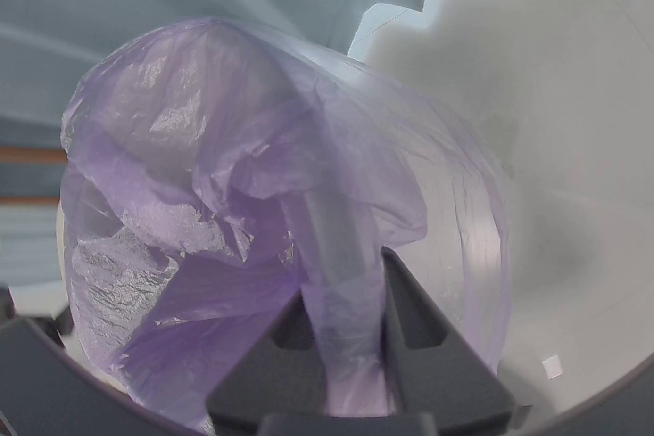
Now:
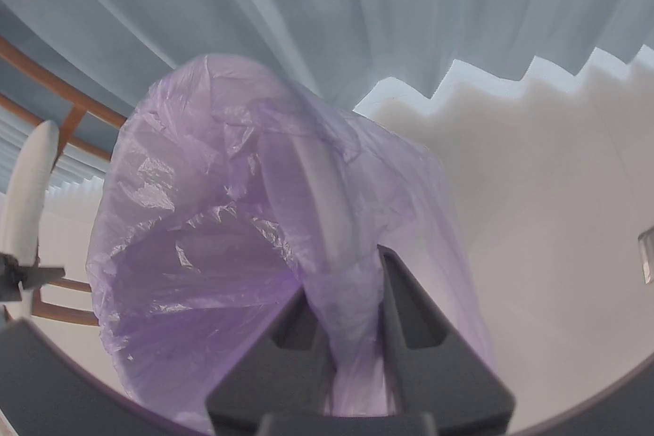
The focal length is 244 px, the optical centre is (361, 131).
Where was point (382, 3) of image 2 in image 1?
out of view
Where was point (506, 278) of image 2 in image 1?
[553, 162]
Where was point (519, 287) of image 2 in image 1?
[568, 167]
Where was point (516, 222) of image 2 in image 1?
[546, 104]
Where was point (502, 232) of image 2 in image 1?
[536, 118]
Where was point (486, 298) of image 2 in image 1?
[541, 186]
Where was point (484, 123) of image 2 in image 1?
[484, 17]
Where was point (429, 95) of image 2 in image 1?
[420, 8]
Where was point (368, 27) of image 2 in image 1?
out of view
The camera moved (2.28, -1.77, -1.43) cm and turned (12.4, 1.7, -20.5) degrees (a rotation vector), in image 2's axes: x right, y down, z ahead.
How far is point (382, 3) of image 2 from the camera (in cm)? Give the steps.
Match in image 1: out of view, so can't triangulate
Depth by eye ≈ 39.0 cm
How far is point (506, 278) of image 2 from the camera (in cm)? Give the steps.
Match in image 1: (553, 162)
Lens distortion: too large to triangulate
Depth by eye ≈ 38.8 cm
